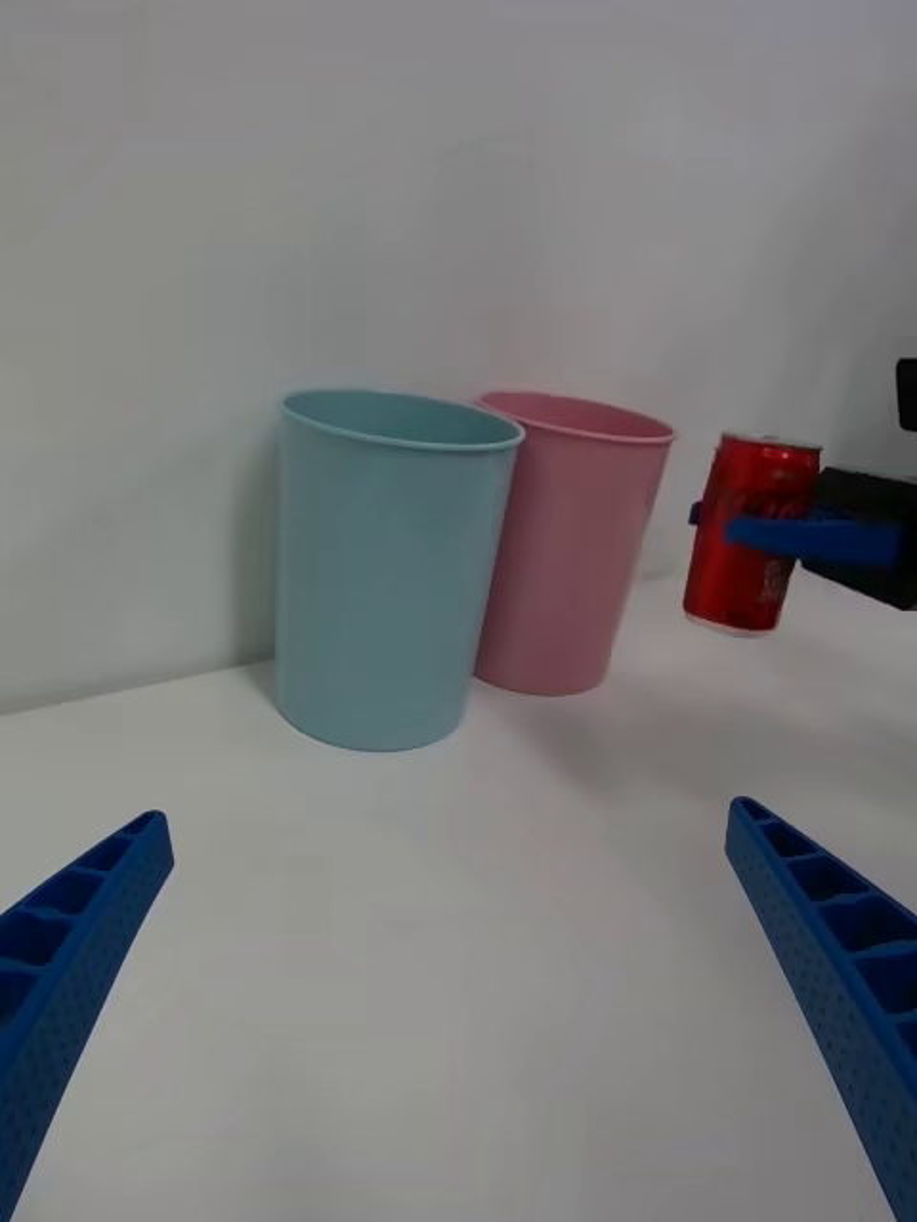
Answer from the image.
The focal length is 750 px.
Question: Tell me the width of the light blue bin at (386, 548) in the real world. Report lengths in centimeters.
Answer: ~13.8 centimeters

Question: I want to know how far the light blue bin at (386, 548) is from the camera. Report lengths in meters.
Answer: ~0.449 meters

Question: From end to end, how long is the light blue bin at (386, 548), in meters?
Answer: ~0.262 meters

